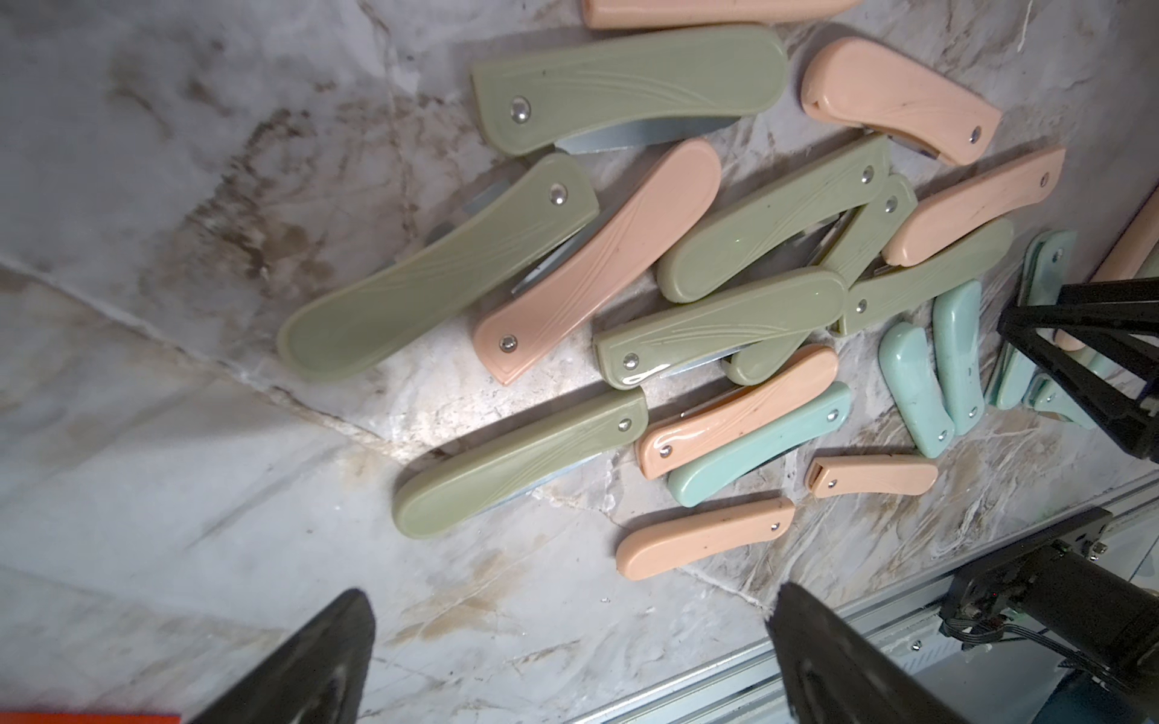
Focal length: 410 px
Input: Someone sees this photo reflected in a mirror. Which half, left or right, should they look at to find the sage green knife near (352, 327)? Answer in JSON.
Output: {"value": "right"}
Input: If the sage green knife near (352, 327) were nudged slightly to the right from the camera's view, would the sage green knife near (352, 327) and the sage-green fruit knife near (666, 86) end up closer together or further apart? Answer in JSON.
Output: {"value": "closer together"}
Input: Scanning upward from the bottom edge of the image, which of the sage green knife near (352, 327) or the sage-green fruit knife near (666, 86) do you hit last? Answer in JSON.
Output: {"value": "the sage-green fruit knife"}
